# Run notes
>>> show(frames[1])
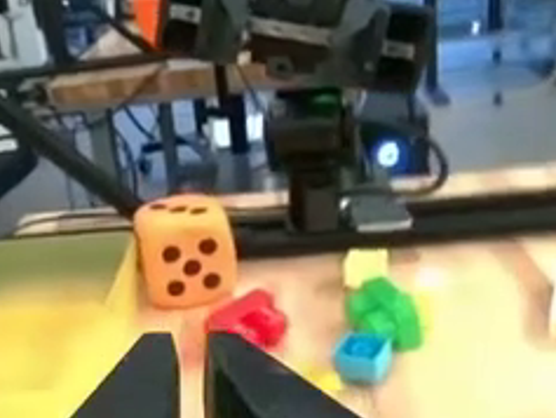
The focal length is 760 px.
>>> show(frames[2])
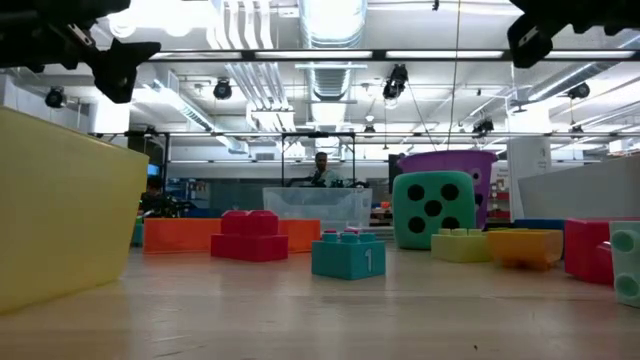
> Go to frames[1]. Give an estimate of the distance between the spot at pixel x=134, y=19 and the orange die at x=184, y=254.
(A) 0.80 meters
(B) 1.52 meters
(B)
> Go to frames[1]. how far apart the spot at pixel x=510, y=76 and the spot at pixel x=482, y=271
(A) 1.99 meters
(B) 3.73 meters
(B)
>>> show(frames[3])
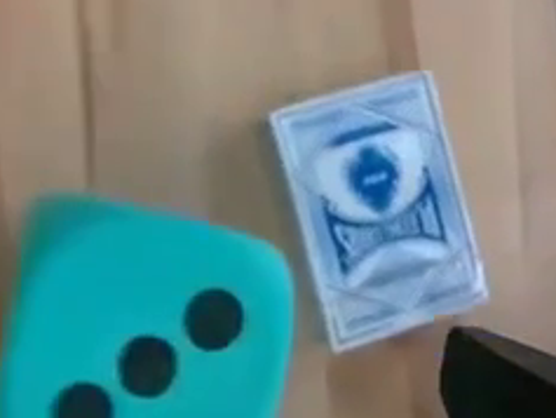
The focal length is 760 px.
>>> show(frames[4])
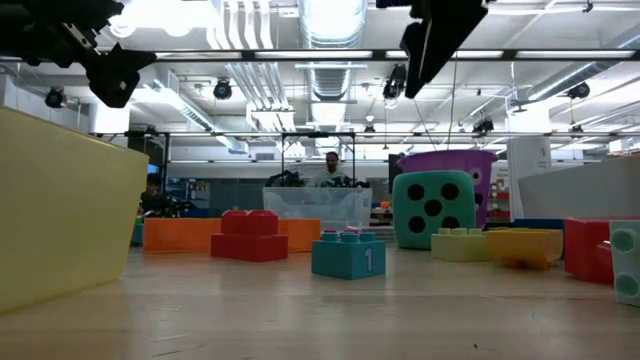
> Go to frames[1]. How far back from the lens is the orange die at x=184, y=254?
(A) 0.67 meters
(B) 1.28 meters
(A)
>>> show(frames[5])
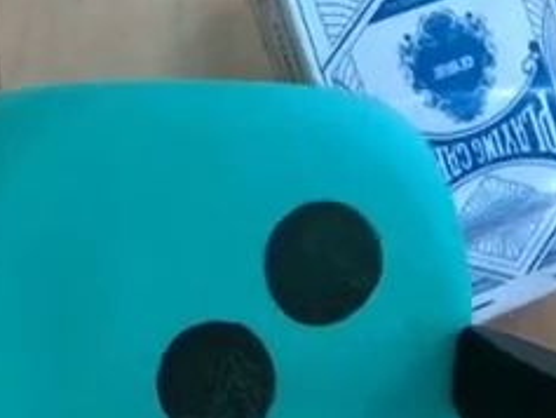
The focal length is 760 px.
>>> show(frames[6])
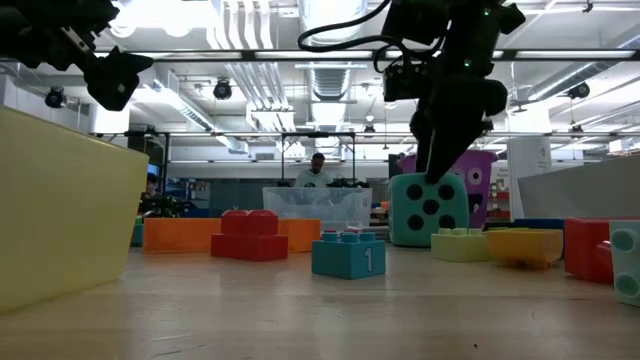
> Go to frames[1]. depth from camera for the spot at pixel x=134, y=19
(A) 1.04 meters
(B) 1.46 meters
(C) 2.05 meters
(C)
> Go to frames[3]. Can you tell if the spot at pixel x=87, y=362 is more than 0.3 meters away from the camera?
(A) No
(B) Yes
(A)
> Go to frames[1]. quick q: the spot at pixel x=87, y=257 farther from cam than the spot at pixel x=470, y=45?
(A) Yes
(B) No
(B)
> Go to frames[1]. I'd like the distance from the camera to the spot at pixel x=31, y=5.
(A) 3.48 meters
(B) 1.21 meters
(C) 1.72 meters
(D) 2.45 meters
(D)
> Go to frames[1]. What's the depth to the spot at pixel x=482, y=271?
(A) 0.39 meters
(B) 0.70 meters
(B)
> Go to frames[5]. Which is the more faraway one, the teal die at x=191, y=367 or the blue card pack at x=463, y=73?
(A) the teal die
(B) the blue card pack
(B)
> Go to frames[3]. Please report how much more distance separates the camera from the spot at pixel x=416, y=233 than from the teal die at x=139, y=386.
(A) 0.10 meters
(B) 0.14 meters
(A)
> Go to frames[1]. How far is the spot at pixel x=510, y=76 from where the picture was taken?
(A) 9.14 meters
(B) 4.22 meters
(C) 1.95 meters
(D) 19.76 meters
(B)
